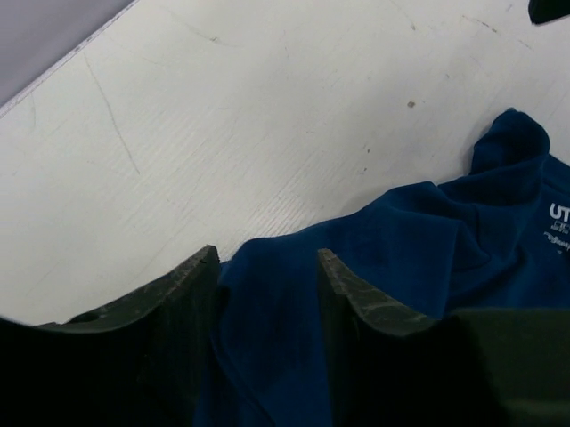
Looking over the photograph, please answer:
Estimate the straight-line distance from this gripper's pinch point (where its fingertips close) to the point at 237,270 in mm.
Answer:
51

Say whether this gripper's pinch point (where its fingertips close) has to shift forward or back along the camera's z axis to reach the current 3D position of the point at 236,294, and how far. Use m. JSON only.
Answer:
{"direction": "forward", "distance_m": 0.041}

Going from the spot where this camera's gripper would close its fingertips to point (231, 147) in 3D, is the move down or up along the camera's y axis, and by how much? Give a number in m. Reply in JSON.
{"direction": "up", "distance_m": 0.067}

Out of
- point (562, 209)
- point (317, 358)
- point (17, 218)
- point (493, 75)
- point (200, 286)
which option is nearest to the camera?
point (200, 286)

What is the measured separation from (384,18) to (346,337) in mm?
297

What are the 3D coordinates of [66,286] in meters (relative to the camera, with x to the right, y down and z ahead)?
(-0.134, 0.044, 0.218)

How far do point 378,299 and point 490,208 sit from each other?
0.184m

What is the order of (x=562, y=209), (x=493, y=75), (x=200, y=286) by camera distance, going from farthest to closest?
(x=493, y=75), (x=562, y=209), (x=200, y=286)

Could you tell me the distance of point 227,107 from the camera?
0.258 m

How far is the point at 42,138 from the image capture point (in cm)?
23.9

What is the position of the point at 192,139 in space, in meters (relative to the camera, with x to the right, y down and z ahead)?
(-0.061, -0.056, 0.249)

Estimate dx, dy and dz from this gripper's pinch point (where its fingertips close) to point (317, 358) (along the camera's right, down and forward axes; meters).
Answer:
(0.027, 0.060, 0.039)

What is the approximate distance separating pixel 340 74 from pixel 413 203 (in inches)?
4.70

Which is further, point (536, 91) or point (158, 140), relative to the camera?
point (536, 91)

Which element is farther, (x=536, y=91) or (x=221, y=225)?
(x=536, y=91)

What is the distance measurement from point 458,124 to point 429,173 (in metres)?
0.052

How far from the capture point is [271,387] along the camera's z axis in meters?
0.186

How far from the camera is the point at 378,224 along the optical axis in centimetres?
20.8

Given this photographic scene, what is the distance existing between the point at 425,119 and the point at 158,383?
265 millimetres

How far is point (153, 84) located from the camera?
10.11 inches

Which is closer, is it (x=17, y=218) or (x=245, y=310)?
(x=245, y=310)

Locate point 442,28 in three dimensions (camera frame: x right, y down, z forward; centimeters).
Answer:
(14.0, -16.1, 29.4)

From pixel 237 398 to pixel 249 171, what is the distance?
144 millimetres

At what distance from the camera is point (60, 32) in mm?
252

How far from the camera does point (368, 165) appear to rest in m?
0.257

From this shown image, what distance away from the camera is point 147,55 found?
0.262 m

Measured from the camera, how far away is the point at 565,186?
0.266 m
